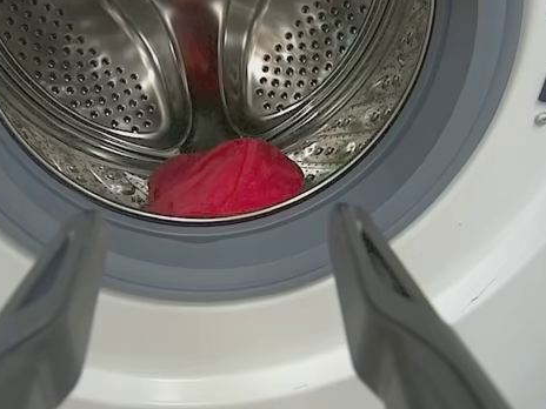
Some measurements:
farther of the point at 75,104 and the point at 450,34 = point at 75,104
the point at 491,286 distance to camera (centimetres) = 36.7
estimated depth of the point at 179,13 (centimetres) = 54.0
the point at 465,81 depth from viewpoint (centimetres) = 30.2
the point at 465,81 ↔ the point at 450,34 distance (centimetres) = 2.9
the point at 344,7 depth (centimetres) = 57.2
